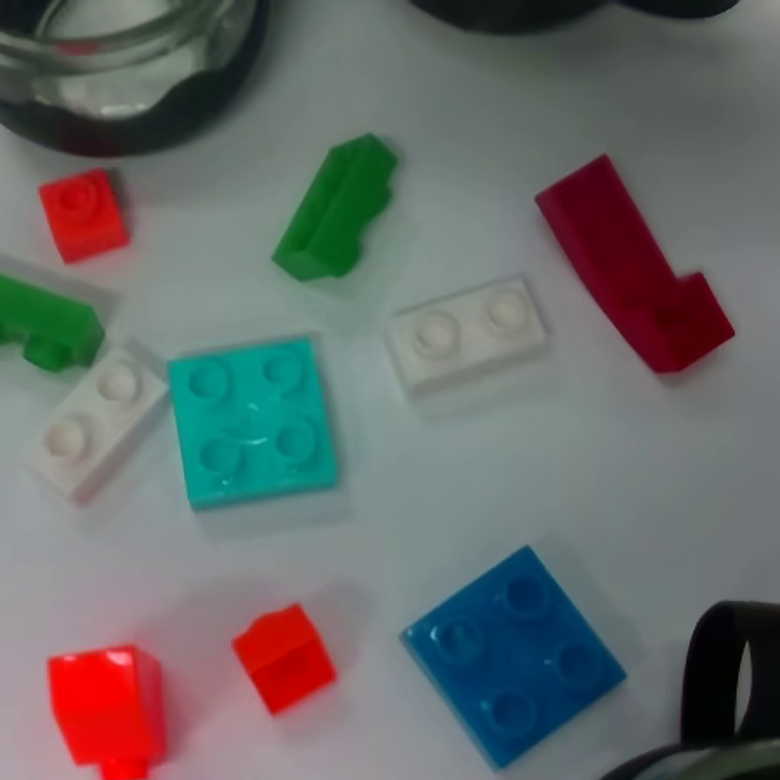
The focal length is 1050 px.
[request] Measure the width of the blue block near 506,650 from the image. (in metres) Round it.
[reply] Approximately 0.03 metres
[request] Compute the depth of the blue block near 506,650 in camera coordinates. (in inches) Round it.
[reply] Approximately 8 inches
